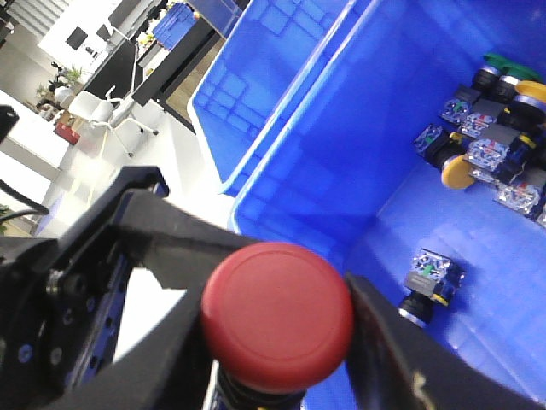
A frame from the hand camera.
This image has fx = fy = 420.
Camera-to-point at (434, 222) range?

The distance from the camera to the point at (434, 222) is 16.6 in.

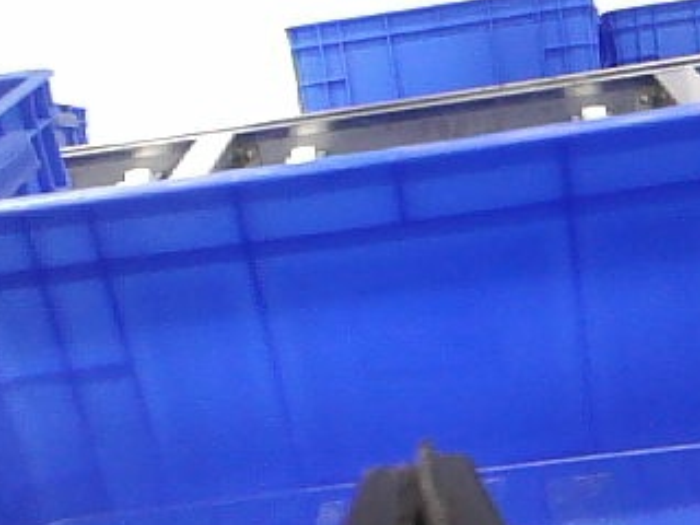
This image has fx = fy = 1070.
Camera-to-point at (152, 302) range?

The distance from the camera to the point at (152, 302) is 18.7 in.

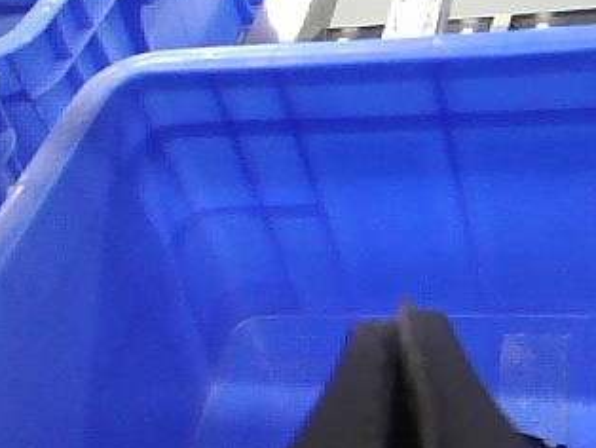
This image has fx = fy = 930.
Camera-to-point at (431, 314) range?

The distance from the camera to the point at (431, 314) is 4.5 in.

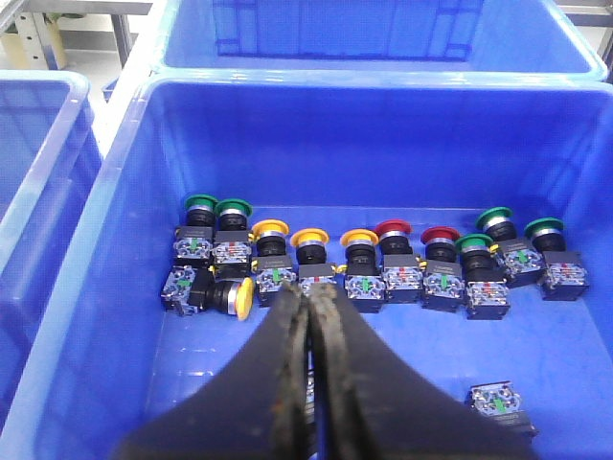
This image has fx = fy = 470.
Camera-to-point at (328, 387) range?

The distance from the camera to the point at (328, 387) is 3.4 in.

